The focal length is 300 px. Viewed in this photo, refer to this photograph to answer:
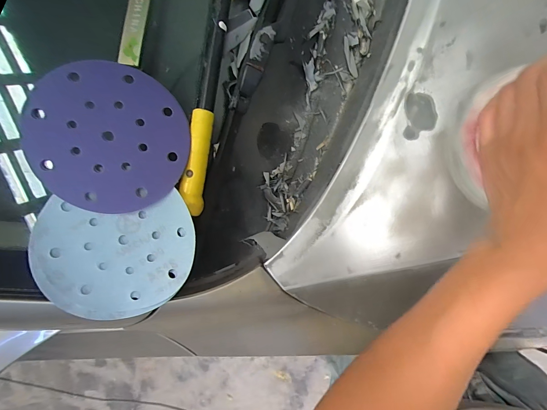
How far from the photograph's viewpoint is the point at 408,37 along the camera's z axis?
0.308m

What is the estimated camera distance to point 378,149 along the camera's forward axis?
0.312 metres

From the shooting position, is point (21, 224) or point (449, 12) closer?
point (449, 12)

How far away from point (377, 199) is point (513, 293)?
0.453 ft

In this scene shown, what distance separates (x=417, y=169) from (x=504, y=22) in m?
0.162

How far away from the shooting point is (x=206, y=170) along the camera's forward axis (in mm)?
322

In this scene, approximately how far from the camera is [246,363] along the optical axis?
4.027ft

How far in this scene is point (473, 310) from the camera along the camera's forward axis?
211 mm

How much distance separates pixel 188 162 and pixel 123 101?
83mm

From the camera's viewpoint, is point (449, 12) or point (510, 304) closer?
point (510, 304)

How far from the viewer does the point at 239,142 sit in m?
0.352

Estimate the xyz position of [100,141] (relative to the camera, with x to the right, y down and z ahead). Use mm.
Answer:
(-163, -60, 284)

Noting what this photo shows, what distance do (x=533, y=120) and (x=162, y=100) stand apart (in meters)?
0.307

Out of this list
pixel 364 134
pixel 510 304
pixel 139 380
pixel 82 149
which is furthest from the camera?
pixel 139 380

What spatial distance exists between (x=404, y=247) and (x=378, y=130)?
0.408ft

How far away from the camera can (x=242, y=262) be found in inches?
14.42

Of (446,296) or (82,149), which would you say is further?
(82,149)

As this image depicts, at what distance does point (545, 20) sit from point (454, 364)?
33.2 centimetres

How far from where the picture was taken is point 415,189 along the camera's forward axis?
0.309 m

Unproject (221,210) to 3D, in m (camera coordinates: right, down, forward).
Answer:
(-0.059, 0.006, 0.341)

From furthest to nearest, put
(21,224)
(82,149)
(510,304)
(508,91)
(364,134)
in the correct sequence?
(21,224) > (364,134) > (82,149) > (508,91) > (510,304)

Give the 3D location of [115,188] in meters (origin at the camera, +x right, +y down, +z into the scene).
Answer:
(-0.154, -0.017, 0.293)

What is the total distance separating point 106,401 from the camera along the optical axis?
116.8 centimetres
